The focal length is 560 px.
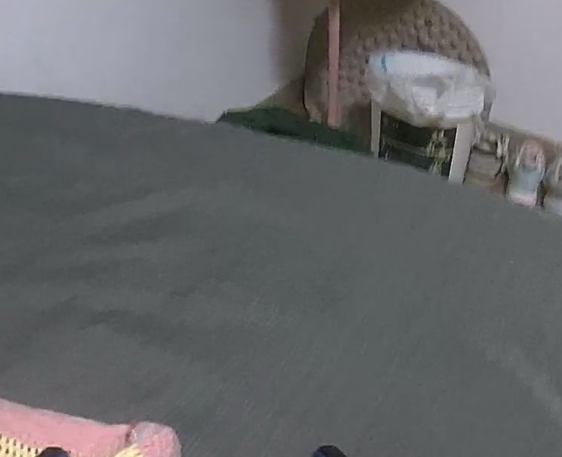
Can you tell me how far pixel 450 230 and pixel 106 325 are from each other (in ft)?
0.518

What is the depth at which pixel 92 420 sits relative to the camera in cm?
16.6

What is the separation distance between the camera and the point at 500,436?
16.0 cm

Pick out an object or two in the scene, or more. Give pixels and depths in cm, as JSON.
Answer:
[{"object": "woven basket", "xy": [407, 27], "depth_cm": 130.7}, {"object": "grey bed sheet", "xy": [180, 270], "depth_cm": 23.0}]

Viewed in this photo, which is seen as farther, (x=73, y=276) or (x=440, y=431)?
(x=73, y=276)

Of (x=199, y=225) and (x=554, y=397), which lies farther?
(x=199, y=225)

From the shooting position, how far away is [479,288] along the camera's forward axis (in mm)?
220

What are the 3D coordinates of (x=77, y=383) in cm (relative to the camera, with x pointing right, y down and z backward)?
(-7.0, 5.3, -17.9)

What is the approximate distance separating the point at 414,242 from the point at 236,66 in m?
1.163

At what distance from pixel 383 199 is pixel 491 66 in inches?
49.38

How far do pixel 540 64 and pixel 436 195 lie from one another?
125.0cm

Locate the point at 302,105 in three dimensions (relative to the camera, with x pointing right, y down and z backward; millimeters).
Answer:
(66, -348, -1562)

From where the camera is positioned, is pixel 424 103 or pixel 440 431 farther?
pixel 424 103

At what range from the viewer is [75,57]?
0.909 meters

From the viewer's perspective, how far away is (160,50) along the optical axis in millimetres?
1095

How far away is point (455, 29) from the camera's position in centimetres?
128.6

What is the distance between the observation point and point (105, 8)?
3.097 feet

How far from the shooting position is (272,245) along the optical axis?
0.800 feet
